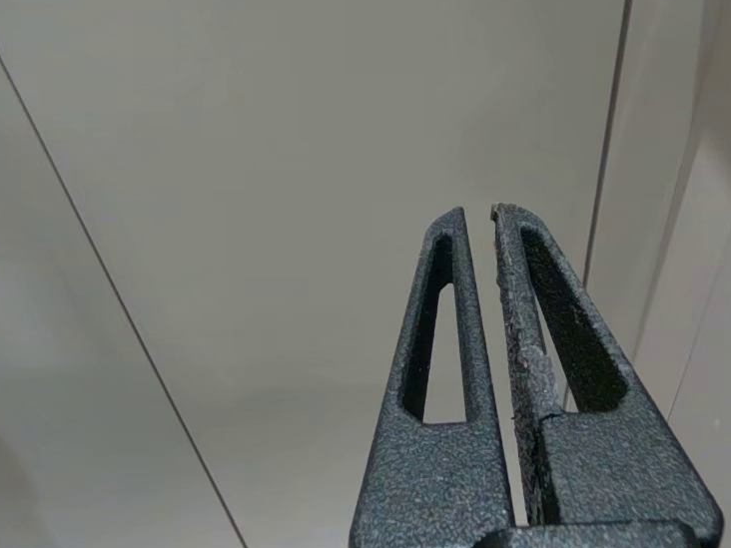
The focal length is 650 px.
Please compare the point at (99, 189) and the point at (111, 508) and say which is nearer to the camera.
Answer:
The point at (99, 189)
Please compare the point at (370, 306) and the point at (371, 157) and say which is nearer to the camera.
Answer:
The point at (371, 157)
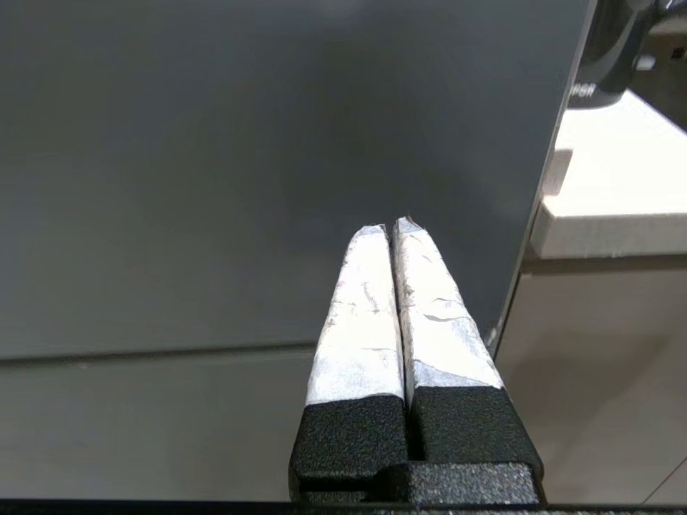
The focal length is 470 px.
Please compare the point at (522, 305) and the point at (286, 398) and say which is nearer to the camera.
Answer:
The point at (286, 398)
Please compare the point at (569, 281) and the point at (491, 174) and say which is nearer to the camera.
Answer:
The point at (491, 174)
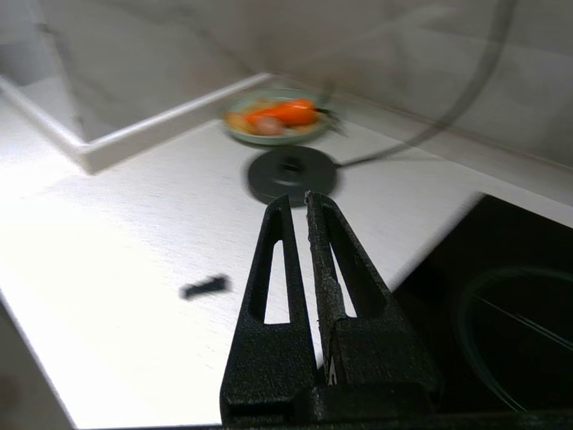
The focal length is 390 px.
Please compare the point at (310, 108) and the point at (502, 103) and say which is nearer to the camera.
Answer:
The point at (502, 103)
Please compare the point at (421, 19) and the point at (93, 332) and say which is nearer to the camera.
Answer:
The point at (93, 332)
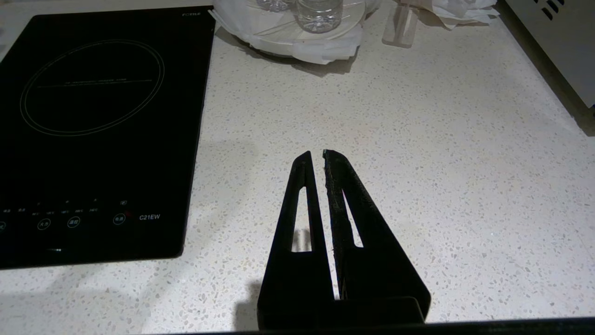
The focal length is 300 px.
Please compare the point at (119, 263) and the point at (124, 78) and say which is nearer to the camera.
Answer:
The point at (119, 263)
